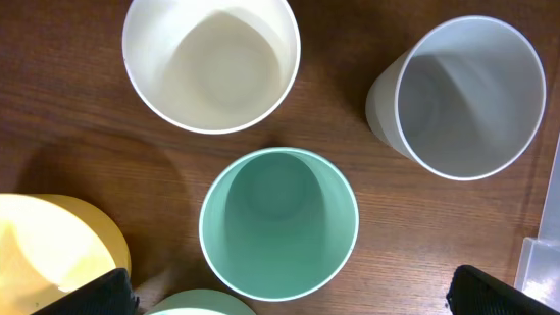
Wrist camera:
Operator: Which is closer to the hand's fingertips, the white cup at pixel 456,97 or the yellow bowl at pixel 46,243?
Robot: The white cup
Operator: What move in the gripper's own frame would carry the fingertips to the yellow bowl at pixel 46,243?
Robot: 0.178 m to the left, then 0.079 m down, then 0.116 m forward
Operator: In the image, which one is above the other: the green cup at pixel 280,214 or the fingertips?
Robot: The green cup at pixel 280,214
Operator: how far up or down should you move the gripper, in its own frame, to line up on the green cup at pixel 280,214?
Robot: 0.065 m down
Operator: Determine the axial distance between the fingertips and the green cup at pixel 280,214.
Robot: Around 0.132 m
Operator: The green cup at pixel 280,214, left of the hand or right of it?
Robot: Left
